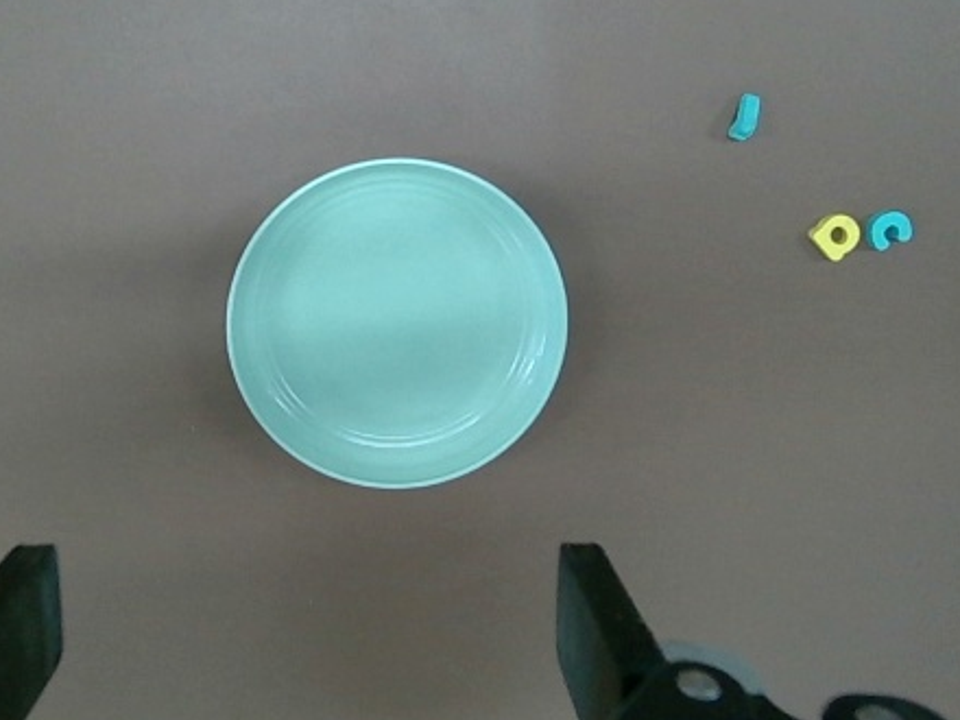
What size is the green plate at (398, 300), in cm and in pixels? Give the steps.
True span ≈ 19.5 cm
Opposite edges: (228, 324), (566, 324)
Span in the image = 566 − 228 = 338 px
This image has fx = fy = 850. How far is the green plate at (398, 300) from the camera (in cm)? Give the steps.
Distance from the camera = focal length × true span ÷ span in the image = 850 × 19.5 ÷ 338 = 49.0 cm
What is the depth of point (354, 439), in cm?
51.2
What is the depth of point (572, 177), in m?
0.500
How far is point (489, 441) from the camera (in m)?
0.503
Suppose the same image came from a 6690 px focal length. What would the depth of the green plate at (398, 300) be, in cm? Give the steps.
Distance from the camera = focal length × true span ÷ span in the image = 6690 × 19.5 ÷ 338 = 386.0 cm
